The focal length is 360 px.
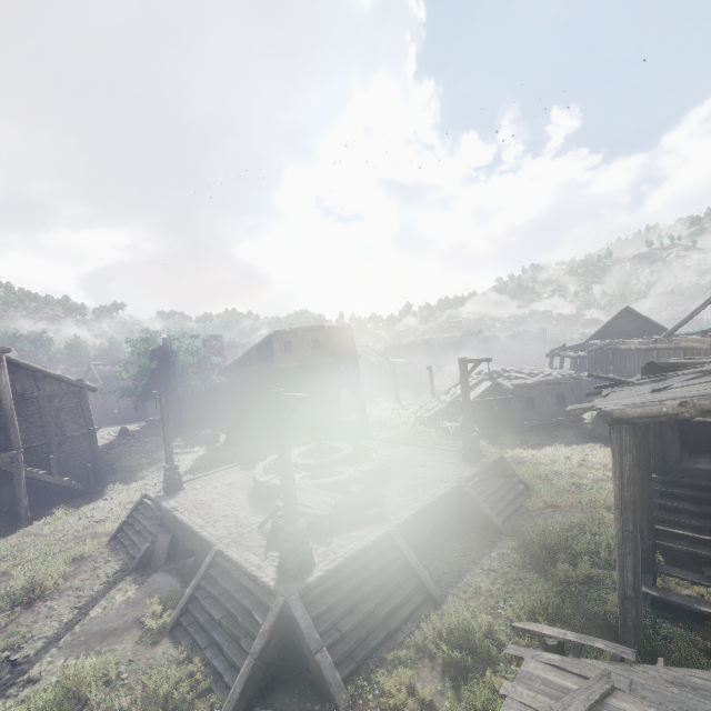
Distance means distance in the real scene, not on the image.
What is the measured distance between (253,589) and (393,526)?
14.2 feet

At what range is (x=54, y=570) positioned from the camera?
42.9 ft

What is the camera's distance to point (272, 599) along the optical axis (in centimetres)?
864

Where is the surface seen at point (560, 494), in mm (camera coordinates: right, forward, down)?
(8829, 15312, 6005)

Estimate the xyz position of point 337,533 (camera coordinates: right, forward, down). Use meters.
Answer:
(-0.58, 11.18, 5.61)

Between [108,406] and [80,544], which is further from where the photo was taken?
[108,406]

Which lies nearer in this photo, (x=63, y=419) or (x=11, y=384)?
(x=11, y=384)

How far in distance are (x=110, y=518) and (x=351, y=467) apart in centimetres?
1297

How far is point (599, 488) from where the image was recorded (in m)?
15.0

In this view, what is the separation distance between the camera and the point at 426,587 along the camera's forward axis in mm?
9992

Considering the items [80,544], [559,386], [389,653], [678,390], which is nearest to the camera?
[678,390]

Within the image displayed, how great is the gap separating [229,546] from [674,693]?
33.9ft

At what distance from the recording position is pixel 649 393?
8023mm

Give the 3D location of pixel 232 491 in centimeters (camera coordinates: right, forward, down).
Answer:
(-548, 1586, 607)

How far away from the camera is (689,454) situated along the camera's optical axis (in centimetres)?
1133

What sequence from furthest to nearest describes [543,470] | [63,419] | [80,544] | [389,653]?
[63,419] > [543,470] > [80,544] > [389,653]

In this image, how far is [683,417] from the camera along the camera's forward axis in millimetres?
6938

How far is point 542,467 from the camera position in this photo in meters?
18.6

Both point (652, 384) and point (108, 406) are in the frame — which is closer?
point (652, 384)

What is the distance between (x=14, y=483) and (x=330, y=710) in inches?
821

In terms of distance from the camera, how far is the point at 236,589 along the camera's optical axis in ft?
31.2

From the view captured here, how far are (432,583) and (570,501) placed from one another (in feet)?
27.0

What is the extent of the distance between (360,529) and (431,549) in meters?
3.01
